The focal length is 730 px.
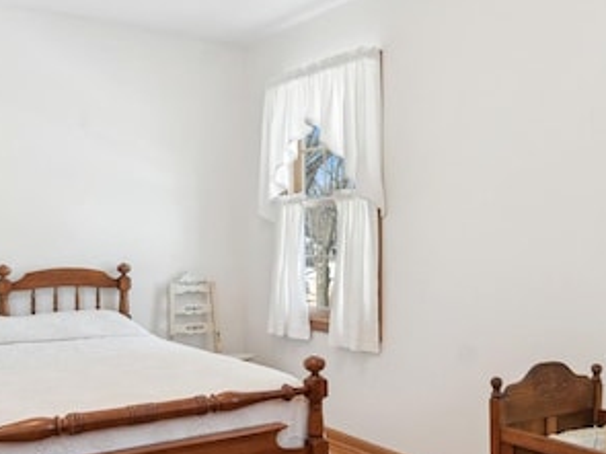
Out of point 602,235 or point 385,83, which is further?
point 385,83

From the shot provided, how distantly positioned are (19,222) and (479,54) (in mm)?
2834

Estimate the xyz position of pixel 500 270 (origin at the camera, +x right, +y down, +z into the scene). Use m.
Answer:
(0.91, 0.20, 3.40)

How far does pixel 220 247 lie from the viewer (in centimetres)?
524

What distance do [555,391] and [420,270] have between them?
1.28 m

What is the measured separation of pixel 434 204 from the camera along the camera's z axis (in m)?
3.74

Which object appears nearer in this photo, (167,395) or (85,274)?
(167,395)

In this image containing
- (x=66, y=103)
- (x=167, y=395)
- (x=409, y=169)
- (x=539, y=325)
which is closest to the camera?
(x=167, y=395)

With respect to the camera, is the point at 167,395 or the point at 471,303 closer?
the point at 167,395

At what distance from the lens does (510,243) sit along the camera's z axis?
336 centimetres

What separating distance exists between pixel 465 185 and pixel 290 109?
150 centimetres

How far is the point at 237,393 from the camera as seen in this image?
8.95 ft

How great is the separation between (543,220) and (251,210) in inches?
98.4

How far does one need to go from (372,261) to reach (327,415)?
108cm

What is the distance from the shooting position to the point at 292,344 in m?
4.78

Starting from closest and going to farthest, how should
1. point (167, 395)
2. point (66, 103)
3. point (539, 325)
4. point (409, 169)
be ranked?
point (167, 395) < point (539, 325) < point (409, 169) < point (66, 103)

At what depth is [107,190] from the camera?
187 inches

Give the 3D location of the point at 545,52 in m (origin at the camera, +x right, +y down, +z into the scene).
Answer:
(1.06, -0.76, 3.23)

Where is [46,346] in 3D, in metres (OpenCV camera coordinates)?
(-1.38, 0.64, 3.85)

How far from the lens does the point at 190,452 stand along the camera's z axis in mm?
2567

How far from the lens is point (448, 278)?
3.65 metres

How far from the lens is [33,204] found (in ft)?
14.6

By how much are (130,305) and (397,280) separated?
1.87 meters
